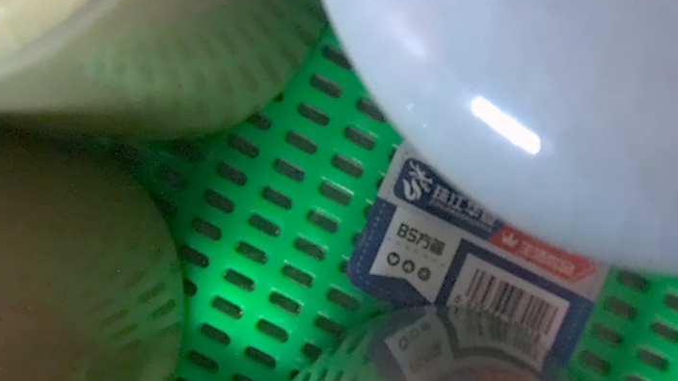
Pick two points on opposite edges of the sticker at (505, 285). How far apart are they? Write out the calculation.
Physical span ≈ 5.5 cm
Endpoints: (370, 210), (583, 329)
Span in the image = √((583 - 370)² + (329 - 210)²) = 244 px
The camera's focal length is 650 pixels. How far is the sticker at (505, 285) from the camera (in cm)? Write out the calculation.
Depth = focal length · physical span / span in the image = 650 · 5.5 / 244 = 14.7 cm
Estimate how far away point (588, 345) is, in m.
0.150
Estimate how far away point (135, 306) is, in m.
0.123
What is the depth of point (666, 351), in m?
0.149
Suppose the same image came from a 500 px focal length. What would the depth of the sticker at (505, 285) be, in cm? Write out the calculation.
Depth = focal length · physical span / span in the image = 500 · 5.5 / 244 = 11.3 cm
